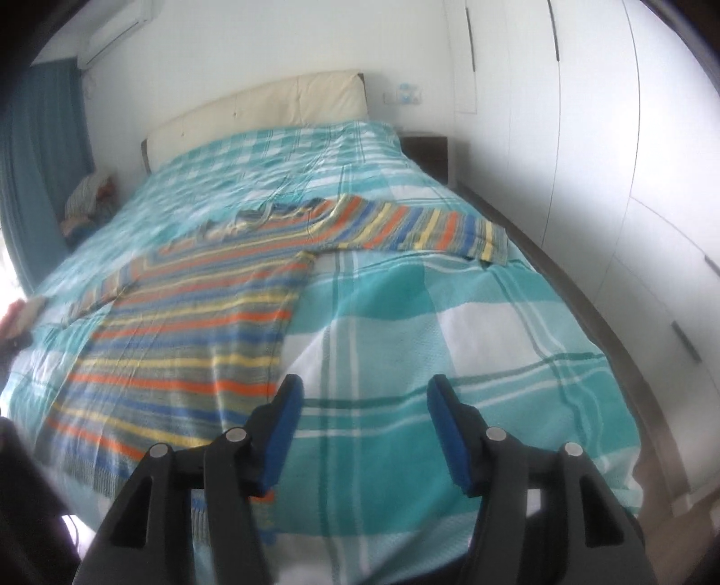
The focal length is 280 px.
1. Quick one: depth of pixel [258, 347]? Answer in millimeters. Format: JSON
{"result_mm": 225}
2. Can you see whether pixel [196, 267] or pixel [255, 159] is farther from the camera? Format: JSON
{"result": "pixel [255, 159]"}
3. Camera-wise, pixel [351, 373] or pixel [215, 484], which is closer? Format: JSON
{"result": "pixel [215, 484]"}
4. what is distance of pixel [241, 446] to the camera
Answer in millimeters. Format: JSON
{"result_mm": 67}
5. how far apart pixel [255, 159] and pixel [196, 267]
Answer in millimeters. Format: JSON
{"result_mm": 1078}
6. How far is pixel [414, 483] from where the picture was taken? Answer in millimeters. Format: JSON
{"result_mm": 134}
